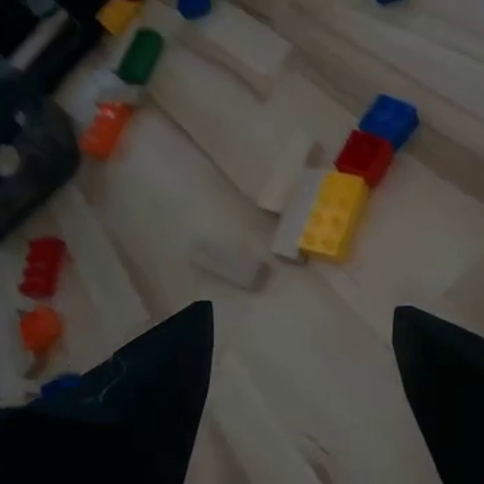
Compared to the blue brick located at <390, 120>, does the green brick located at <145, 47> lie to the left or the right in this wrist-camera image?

left

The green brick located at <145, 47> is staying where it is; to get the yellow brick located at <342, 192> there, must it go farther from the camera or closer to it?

farther

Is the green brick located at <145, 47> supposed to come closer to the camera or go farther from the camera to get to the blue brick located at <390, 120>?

closer

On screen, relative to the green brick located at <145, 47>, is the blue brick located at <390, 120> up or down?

down

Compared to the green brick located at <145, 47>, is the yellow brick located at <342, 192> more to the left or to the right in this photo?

right

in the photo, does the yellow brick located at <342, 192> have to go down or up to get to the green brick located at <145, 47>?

up

